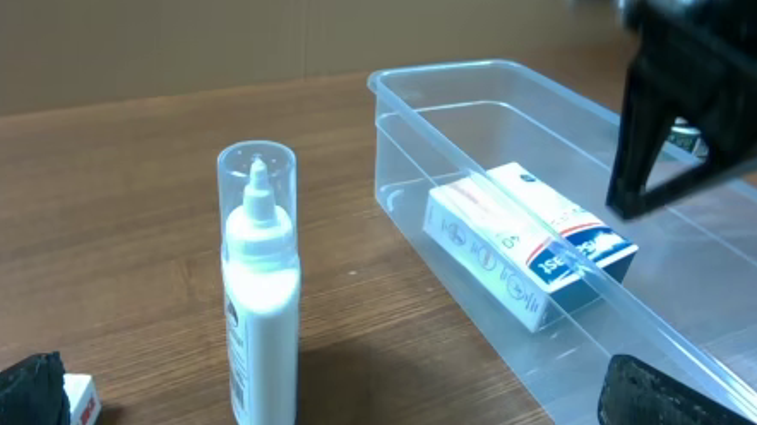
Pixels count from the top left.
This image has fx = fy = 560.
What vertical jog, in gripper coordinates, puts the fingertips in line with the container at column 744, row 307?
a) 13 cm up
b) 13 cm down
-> b
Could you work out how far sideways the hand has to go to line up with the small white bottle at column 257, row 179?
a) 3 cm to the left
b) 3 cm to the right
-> a
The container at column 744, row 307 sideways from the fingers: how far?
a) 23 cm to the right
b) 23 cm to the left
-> a
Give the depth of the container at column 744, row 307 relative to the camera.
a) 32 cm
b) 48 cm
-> a
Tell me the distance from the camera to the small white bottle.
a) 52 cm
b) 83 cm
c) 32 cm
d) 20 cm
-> d
